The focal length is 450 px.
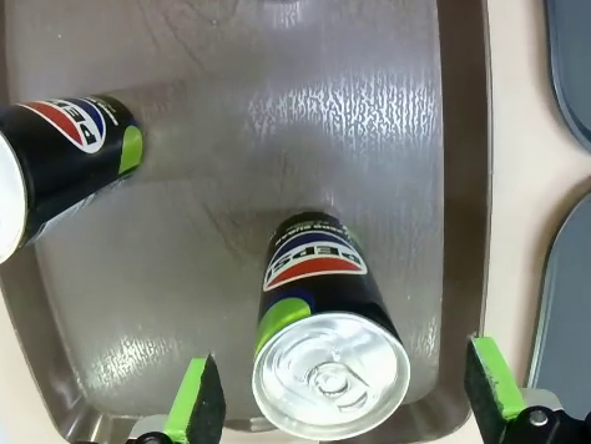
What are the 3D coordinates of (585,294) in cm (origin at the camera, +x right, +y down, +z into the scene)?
(20.1, 5.2, 26.8)

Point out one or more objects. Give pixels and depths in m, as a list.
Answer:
- brown tray [298, 127]: 0.233 m

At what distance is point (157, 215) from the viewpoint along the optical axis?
0.247 meters

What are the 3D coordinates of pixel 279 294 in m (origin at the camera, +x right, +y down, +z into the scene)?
(-0.006, 0.025, 0.157)

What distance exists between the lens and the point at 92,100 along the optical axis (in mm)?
195

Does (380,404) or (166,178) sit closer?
(380,404)

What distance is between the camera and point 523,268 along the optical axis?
0.262 metres

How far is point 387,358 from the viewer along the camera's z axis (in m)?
0.138

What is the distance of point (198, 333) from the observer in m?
0.269

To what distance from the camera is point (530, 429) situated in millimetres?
90

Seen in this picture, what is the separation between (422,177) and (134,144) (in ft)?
0.505

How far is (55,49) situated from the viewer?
8.59 inches

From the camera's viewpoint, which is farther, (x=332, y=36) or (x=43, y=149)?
(x=332, y=36)

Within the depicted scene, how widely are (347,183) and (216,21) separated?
11.1cm

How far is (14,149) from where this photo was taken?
121 millimetres

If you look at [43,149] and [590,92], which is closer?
[43,149]

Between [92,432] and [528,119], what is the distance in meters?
0.358

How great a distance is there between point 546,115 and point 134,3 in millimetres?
242
